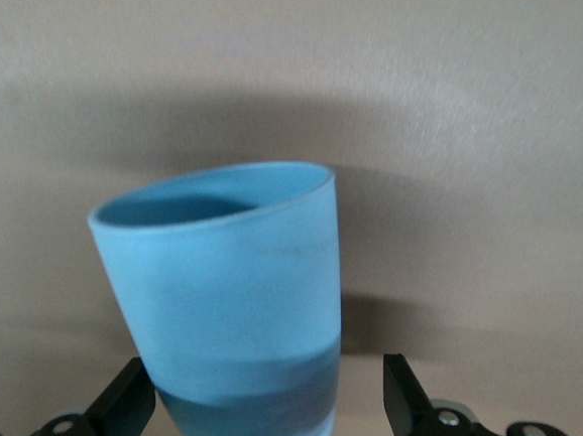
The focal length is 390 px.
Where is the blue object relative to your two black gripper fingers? Between the two fingers
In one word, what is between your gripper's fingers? Cup
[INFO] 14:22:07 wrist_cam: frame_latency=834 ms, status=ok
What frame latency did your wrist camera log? The logged frame latency was 834 ms.
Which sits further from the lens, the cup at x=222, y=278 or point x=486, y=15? point x=486, y=15
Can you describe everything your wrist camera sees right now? A plain light blue cup is tilted in front of a smooth, greyish-beige surface. Two black gripper fingers reach in from the bottom of the view, one on each side of the cup. Soft shadows fall on the surface behind it and across the cup's lower part.
